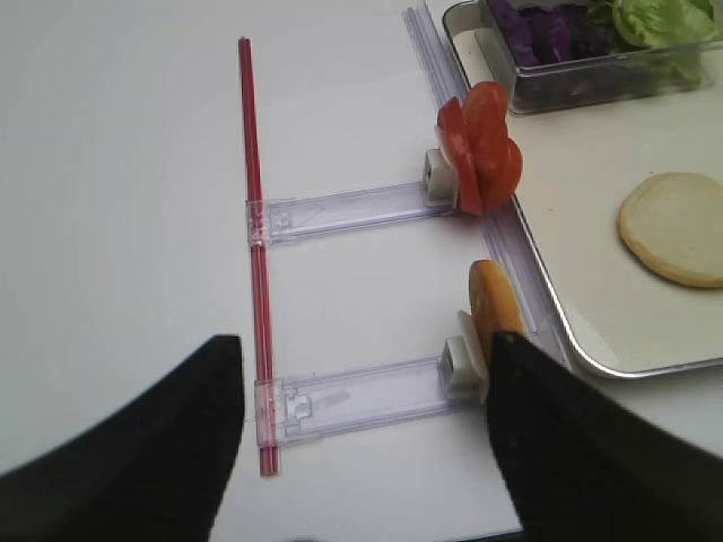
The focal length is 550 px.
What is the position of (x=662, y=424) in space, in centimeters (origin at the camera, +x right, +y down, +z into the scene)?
(17.2, 10.3, 32.1)

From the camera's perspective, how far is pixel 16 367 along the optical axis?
359mm

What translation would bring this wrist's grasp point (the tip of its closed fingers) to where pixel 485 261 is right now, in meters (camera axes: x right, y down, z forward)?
(0.063, -0.019, 0.170)

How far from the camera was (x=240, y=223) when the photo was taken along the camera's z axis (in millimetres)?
414

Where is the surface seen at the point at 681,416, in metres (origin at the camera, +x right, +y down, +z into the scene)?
(0.184, 0.099, 0.323)

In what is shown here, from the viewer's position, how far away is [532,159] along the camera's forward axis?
17.07 inches

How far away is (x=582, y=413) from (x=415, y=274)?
0.301 m

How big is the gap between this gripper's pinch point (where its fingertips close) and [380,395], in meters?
0.226

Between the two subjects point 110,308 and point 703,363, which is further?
point 110,308

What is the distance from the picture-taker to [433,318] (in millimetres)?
364

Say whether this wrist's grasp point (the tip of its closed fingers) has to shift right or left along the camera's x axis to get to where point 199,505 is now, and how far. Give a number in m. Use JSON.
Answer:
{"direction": "left", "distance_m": 0.028}

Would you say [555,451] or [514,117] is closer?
[555,451]

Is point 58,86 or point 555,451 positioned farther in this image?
point 58,86

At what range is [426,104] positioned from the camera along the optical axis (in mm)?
474

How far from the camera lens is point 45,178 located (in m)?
0.447

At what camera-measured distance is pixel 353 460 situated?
0.318 meters

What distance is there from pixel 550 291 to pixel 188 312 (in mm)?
238

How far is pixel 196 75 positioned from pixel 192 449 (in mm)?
476

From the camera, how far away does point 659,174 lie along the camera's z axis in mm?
412

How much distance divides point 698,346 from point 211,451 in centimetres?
34.0

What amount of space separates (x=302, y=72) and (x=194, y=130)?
0.364ft

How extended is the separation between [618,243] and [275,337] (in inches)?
9.64

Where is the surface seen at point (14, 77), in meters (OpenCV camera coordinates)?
(-0.324, -0.156, 0.518)

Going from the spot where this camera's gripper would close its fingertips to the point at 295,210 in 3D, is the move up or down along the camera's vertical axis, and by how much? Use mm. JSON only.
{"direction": "up", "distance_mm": 54}

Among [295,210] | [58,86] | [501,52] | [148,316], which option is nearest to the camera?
[148,316]

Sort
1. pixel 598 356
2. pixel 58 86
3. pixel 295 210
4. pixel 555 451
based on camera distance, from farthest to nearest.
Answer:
pixel 58 86 → pixel 295 210 → pixel 598 356 → pixel 555 451

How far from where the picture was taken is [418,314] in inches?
14.43
